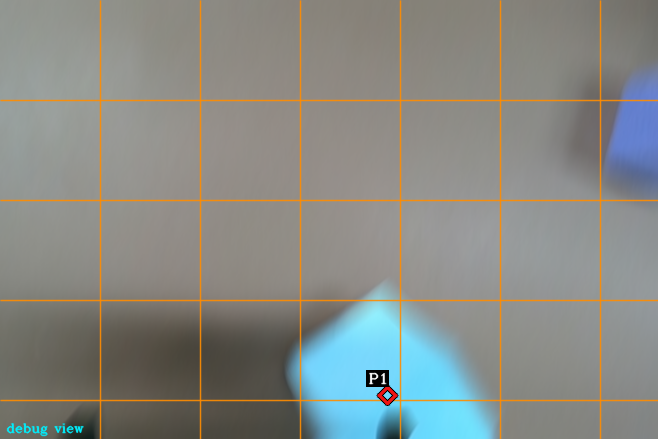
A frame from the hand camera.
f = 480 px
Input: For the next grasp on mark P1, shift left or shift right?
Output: right
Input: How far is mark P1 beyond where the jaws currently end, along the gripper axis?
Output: 2.4 inches
